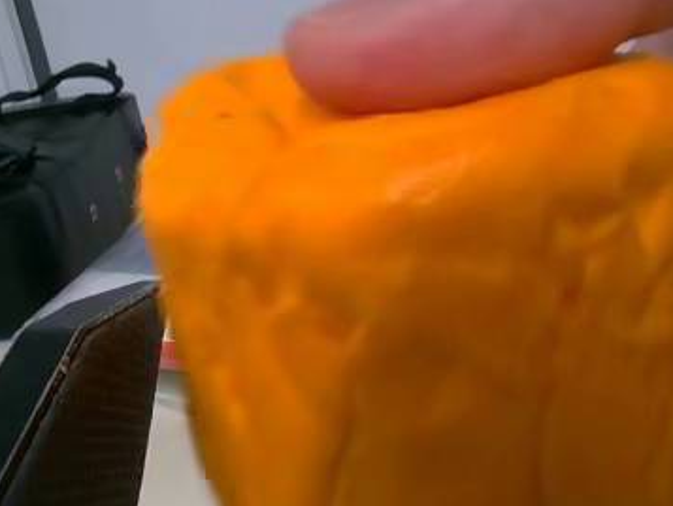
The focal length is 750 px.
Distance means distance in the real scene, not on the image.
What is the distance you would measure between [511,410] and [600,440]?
1.2 centimetres

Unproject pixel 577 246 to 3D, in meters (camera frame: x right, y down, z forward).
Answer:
(0.022, -0.001, 0.069)

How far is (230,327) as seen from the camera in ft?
0.243

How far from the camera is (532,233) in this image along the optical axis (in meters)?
0.066

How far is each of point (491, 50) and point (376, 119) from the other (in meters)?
0.012

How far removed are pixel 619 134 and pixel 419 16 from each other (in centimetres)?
2.1

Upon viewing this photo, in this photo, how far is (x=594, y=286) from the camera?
71 millimetres

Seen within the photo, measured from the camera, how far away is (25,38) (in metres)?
0.975

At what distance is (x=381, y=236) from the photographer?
0.063 meters

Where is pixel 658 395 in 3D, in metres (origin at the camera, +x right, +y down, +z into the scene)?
(0.034, 0.015, 0.079)

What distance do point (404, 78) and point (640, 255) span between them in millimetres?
28

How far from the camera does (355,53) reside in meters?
0.070

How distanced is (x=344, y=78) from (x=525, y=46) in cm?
1.7

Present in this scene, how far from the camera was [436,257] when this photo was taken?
0.064 meters

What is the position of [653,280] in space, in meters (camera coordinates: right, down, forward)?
(0.031, 0.003, 0.074)

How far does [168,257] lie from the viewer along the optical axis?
0.078 meters

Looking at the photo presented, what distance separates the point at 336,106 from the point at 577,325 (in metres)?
0.032

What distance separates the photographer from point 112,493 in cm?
7.6
